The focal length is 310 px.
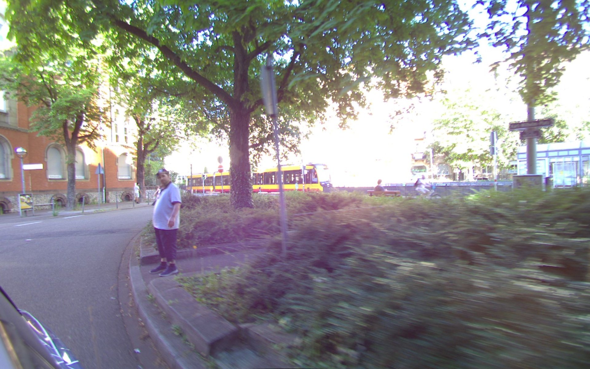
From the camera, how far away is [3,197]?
60.8ft

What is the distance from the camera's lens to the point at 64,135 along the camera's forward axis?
64.5 ft

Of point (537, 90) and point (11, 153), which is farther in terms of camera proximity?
point (11, 153)

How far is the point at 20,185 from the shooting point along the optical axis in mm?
19788

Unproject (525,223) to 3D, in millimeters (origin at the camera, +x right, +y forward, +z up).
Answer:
(2083, 2721, -345)

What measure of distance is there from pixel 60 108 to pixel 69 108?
152cm

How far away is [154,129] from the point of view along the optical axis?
2588cm

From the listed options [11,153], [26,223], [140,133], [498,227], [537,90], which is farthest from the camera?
[140,133]

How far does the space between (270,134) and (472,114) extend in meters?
26.7

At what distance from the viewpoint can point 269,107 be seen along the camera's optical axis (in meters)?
3.41

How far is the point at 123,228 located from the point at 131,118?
22.1 m

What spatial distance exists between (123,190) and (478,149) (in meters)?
37.6

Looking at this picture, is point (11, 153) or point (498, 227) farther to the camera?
point (11, 153)

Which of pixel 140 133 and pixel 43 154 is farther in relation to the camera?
pixel 140 133

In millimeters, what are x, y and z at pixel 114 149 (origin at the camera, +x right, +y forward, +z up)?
(-15987, 27793, 2961)

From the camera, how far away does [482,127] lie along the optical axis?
34964 mm

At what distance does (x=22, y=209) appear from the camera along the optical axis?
1674 centimetres

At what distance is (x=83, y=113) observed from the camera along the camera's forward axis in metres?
19.5

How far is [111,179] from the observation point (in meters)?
27.5

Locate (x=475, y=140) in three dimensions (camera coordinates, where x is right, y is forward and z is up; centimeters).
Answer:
(2160, 3574, 487)

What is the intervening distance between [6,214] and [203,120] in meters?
13.1

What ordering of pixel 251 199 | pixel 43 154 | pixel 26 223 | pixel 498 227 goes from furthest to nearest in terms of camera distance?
pixel 43 154 > pixel 26 223 > pixel 251 199 > pixel 498 227

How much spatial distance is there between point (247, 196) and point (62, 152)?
68.8ft
